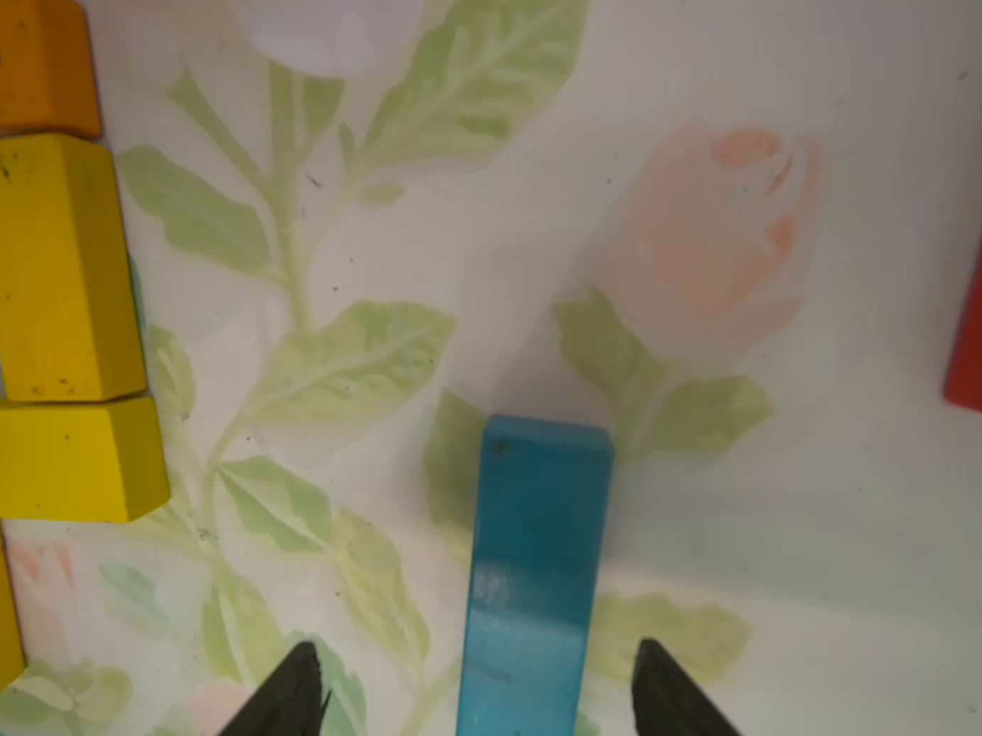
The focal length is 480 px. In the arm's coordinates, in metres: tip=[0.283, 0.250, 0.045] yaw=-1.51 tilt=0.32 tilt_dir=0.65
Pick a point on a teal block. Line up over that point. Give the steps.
Teal block: at (533, 590)
Spot straight below the gripper: (491, 604)
Error right in the image ≈ 0.009 m
Error up in the image ≈ 0.003 m
Image right, in the arm's axes = (cos(yaw), sin(yaw)) = (cos(-1.51), sin(-1.51)) = (0.061, -0.998)
Image up, in the arm's axes = (-sin(yaw), cos(yaw)) = (0.998, 0.061)
Move = error right * image right + error up * image up = 0.009 * (0.061, -0.998) + 0.003 * (0.998, 0.061) = (0.004, -0.009) m
Goal = tip + move = (0.283, 0.250) + (0.004, -0.009) = (0.287, 0.241) m
Distance to move = sqrt(0.004^2 + (-0.009)^2) = 0.010 m
Lined up before moving (within 0.02 m)? 0.010 < 0.02, so yes
